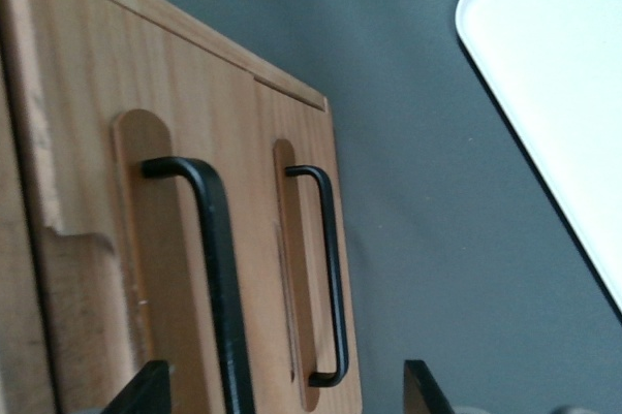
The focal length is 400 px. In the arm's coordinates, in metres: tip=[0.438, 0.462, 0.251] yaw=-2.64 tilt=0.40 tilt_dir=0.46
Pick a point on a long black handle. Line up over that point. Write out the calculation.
Long black handle: pixel (221, 312)
Going straight down, the gripper lands at: (402, 255)
Error right in the image ~ -0.013 m
Error up in the image ~ 0.026 m (measured parallel to the ground, though from here the point appears below the landing spot)
Image right, in the arm's axes = (cos(yaw), sin(yaw)) = (cos(-2.64), sin(-2.64)) = (-0.877, -0.481)
Image up, in the arm's axes = (-sin(yaw), cos(yaw)) = (0.481, -0.877)
Move = error right * image right + error up * image up = -0.013 * (-0.877, -0.481) + 0.026 * (0.481, -0.877) = (0.024, -0.017) m
New position = tip + move = (0.438, 0.462) + (0.024, -0.017) = (0.462, 0.445) m
Distance to move = sqrt(0.024**2 + (-0.017)**2) = 0.029 m
Already lined up (within 0.02 m)? 0.029 >= 0.02, so no
